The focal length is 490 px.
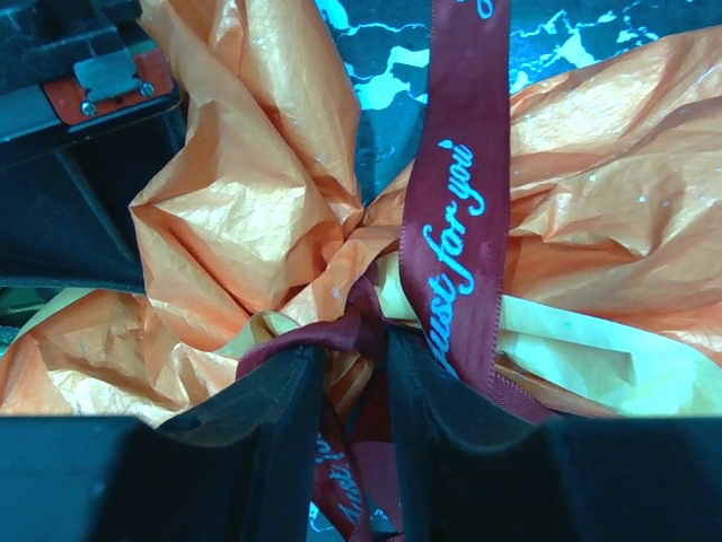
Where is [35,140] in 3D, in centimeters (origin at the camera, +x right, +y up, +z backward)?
(-5.5, 2.2, -8.2)

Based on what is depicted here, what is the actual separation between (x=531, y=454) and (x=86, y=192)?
11.1cm

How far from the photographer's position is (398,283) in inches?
4.90

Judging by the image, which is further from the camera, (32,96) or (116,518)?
(32,96)

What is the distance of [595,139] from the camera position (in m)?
0.146

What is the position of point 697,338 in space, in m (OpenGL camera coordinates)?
(0.088, -0.017, -0.125)

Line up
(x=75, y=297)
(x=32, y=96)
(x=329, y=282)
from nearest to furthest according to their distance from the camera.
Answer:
1. (x=32, y=96)
2. (x=329, y=282)
3. (x=75, y=297)

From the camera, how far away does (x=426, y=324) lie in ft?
0.390

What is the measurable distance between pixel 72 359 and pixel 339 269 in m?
0.080

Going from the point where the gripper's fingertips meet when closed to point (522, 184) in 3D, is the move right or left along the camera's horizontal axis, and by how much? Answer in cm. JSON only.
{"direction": "right", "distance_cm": 4.9}

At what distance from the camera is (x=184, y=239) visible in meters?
0.120

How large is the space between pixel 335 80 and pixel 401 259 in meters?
0.049

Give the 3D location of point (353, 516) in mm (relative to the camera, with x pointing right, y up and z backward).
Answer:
(-2, -71, -139)

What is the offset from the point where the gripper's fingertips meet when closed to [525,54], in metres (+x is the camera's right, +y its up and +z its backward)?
(0.057, 0.090, -0.011)

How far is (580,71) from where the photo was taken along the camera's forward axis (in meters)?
0.152

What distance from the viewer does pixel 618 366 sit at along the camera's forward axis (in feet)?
0.404

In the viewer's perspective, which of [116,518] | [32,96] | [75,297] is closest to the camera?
[116,518]

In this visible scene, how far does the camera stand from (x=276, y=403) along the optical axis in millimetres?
85

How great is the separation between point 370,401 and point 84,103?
97 mm

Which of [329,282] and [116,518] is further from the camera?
[329,282]

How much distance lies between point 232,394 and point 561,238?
0.296 ft

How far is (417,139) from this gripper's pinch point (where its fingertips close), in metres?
0.068

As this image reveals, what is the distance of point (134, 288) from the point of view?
133 mm

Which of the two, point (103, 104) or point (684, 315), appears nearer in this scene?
point (103, 104)

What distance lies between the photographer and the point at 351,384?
0.132 metres

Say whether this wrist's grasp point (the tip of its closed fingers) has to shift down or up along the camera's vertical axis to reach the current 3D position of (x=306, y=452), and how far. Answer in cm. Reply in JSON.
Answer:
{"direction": "down", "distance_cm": 2.2}

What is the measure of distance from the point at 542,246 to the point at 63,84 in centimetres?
11.4
